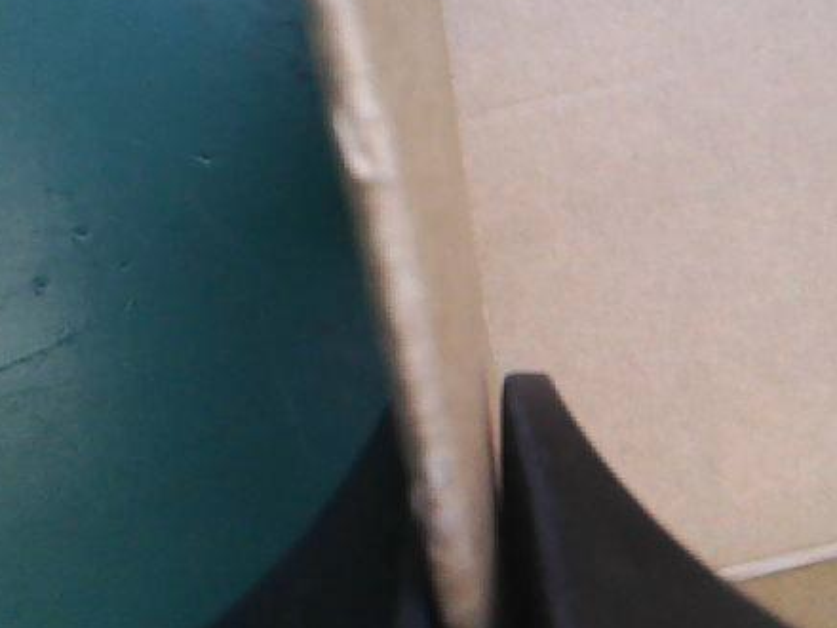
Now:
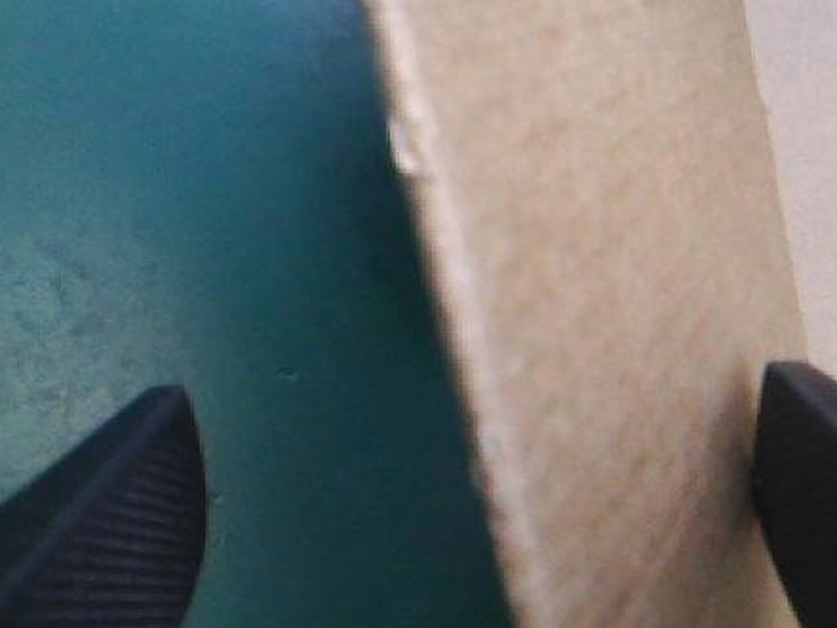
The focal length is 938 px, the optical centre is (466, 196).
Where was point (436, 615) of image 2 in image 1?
[330, 398]
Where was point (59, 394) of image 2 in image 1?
out of view
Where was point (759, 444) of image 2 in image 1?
on the gripper
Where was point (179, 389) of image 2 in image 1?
on the gripper
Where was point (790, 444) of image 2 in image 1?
on the gripper
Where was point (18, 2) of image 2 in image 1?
out of view
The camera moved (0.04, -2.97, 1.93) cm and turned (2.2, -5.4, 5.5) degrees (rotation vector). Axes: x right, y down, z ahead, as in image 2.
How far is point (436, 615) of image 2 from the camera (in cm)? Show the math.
Same point in image 1: (330, 398)
Lens distortion: small
With the camera's turn undone = (330, 398) rotated by (-2.2, 5.4, -5.5) degrees = (440, 442)
Disparity in y = 442 − 615 = -173 px
Pixels from centre = 442 − 196 = 246 px
Depth = (focal length × move down − pixels from centre × move ahead) ÷ disparity = (938 × (-2.97) − 246 × 1.93) ÷ (-173) = (-2785.86 − 474.78) ÷ (-173) = -3260.64 ÷ (-173) = 18.8 cm
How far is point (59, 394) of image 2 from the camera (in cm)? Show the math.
Same point in image 1: out of view, so can't triangulate
Depth ≈ 18.1 cm
